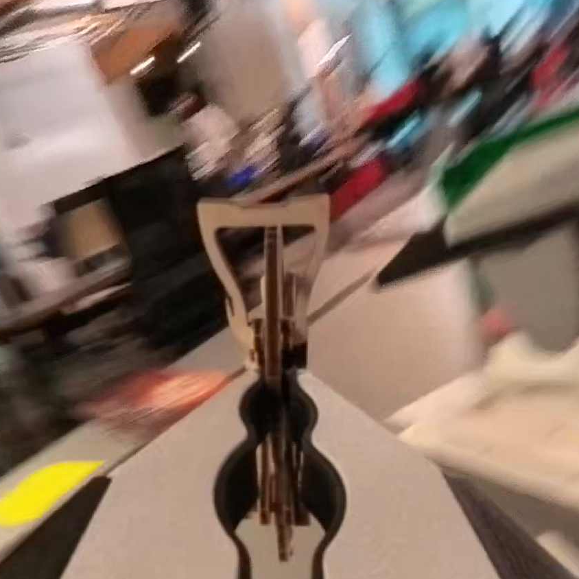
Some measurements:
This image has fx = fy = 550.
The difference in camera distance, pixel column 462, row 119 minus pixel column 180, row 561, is 435.5 cm.
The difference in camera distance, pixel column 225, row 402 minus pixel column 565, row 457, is -14.1 cm.
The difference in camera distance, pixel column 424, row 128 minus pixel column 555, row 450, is 486.9 cm.
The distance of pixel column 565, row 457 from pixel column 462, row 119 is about 446.9 cm.
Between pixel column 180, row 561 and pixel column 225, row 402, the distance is 4.5 cm.
